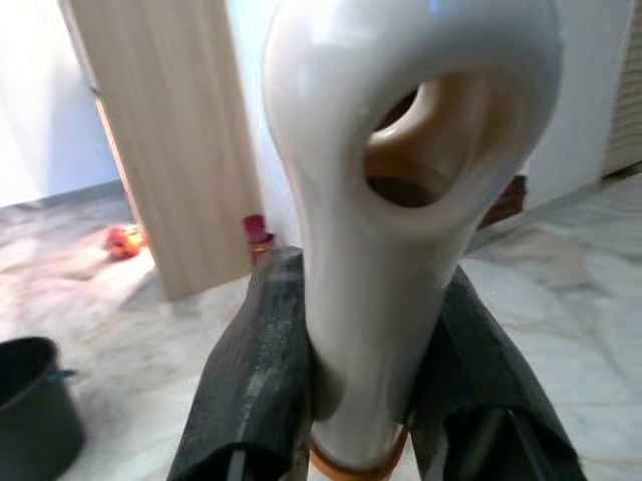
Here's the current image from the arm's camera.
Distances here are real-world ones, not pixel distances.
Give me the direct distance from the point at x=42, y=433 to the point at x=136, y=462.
About 20 centimetres
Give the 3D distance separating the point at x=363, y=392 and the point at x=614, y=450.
About 103 centimetres
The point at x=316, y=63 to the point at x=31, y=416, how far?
About 104 centimetres
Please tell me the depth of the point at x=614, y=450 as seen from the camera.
About 82 centimetres
